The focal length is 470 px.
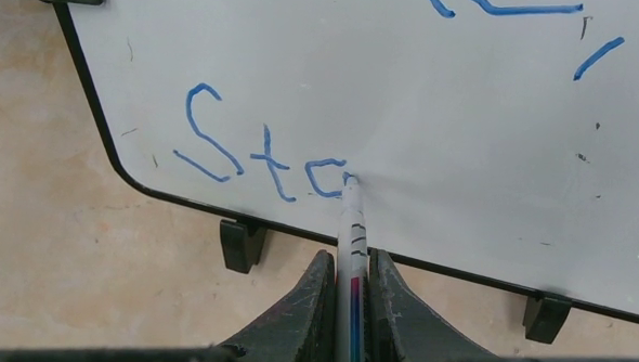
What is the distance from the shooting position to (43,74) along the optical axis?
1.012ft

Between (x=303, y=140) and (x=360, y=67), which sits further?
(x=303, y=140)

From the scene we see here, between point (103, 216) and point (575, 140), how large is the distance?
0.25 m

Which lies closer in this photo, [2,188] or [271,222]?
[271,222]

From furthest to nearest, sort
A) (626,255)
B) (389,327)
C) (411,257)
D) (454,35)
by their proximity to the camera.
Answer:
(411,257), (626,255), (454,35), (389,327)

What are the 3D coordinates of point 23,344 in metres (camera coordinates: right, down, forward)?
(-0.162, 0.090, 0.270)

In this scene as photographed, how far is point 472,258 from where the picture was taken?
0.706 feet

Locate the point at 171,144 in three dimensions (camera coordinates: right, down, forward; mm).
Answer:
(-70, -17, 234)

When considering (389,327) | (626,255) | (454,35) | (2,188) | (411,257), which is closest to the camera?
(389,327)

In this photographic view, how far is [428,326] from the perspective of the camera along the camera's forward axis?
0.269 ft

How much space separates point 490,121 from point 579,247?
7.4 cm

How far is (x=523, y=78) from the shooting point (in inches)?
6.11

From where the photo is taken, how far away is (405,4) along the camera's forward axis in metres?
0.15

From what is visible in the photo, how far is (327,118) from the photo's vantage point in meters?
0.19

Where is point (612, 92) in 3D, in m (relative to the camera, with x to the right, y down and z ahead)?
(0.098, -0.030, 0.147)

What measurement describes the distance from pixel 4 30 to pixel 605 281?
1.237ft

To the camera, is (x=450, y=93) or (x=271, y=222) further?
(x=271, y=222)

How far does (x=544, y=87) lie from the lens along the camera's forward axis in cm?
15.5

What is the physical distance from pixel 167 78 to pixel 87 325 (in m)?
0.15

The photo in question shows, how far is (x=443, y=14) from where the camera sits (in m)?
0.15

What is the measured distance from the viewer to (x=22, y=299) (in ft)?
0.91

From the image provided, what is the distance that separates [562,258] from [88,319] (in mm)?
249

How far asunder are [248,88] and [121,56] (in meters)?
0.06
